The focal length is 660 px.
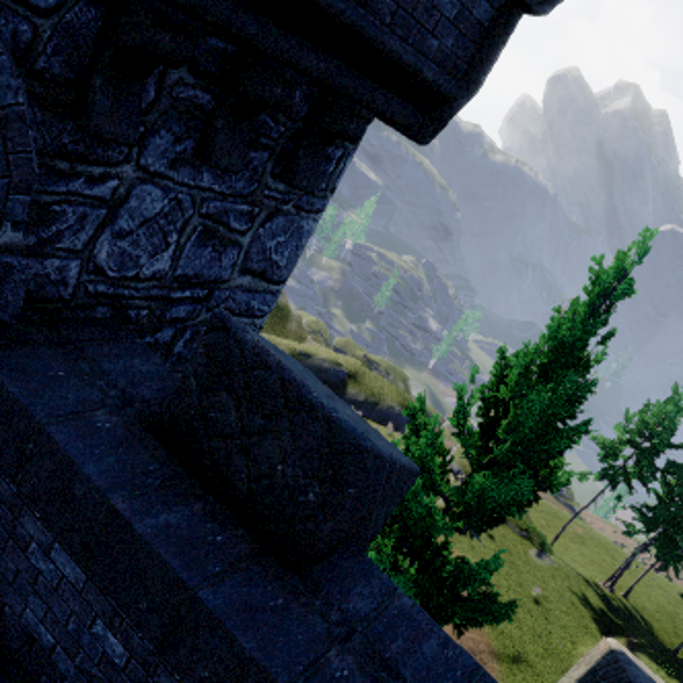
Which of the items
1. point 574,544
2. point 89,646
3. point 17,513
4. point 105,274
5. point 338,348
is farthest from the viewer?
point 338,348

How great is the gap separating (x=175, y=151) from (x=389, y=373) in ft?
225

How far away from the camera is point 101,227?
15.7 ft

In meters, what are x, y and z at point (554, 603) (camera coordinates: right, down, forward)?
(11.03, 13.64, 32.00)

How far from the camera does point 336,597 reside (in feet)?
12.5

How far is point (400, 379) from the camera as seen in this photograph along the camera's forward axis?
7424cm

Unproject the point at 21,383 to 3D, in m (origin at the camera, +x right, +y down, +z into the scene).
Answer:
(-1.93, 0.29, 4.13)

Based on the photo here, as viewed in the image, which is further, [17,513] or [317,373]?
[317,373]

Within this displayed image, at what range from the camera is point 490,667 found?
2548cm

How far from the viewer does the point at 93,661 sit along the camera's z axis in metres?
3.83

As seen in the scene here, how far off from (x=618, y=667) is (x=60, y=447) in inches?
130

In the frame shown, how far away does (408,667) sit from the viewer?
359cm

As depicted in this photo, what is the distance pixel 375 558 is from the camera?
31.4 feet

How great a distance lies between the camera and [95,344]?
193 inches

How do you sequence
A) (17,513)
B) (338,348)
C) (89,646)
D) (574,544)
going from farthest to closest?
(338,348), (574,544), (17,513), (89,646)

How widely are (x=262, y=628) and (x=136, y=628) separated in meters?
0.79

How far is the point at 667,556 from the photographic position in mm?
33930

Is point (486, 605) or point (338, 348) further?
point (338, 348)

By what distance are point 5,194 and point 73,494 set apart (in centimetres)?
176

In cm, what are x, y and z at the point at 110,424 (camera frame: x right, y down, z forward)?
(-144, 55, 419)

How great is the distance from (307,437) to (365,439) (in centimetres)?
36

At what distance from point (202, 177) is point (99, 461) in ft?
7.77
